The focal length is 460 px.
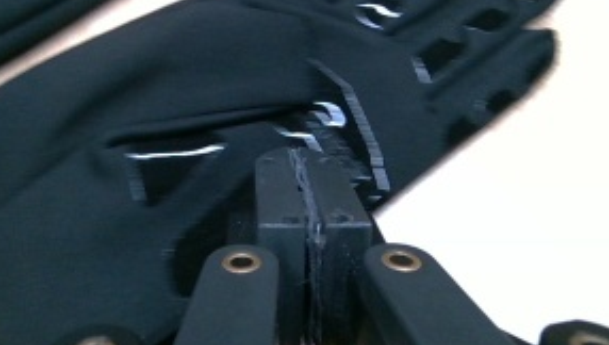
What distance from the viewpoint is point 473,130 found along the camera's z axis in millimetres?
157

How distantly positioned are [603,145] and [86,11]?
19.0 centimetres

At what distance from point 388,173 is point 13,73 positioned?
0.433 feet

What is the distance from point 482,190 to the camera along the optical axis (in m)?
0.15

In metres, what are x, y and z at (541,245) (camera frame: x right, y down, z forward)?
(0.072, 0.022, 0.150)

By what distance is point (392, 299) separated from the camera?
0.06 m

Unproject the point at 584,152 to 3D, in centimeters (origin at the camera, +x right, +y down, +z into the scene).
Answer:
(9.3, -0.7, 16.5)

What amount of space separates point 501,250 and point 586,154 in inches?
1.94

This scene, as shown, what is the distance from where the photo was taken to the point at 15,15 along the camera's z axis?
15.2 centimetres

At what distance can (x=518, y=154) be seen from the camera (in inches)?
6.24

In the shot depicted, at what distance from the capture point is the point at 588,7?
190mm

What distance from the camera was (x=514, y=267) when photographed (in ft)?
0.48

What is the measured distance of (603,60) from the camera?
181 millimetres

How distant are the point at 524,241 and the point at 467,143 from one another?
0.03m

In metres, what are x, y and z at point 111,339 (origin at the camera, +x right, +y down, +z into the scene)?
(-0.024, 0.021, 0.056)

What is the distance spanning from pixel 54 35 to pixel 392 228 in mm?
137

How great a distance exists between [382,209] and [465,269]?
2.7 centimetres

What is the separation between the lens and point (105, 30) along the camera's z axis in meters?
0.16
